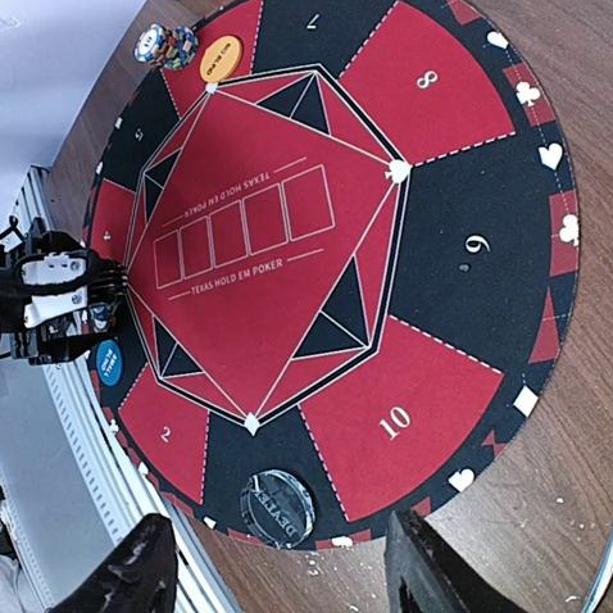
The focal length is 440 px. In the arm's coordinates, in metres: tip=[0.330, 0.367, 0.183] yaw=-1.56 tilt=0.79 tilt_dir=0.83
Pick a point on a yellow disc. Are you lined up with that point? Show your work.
Yellow disc: pixel (222, 55)
Spot straight below the gripper: (454, 419)
Error right in the picture ≈ -0.169 m
Error up in the picture ≈ 0.300 m
Picture right, in the arm's axes = (cos(yaw), sin(yaw)) = (cos(-1.56), sin(-1.56)) = (0.011, -1.000)
Picture up, in the arm's axes = (-sin(yaw), cos(yaw)) = (1.000, 0.011)
Move = error right × picture right + error up × picture up = -0.169 × (0.011, -1.000) + 0.300 × (1.000, 0.011) = (0.298, 0.172) m
Goal = tip + move = (0.330, 0.367) + (0.298, 0.172) = (0.628, 0.539) m
Distance to move = √(0.298² + 0.172²) = 0.344 m
Lined up (within 0.02 m)? 0.344 ≥ 0.02, so no
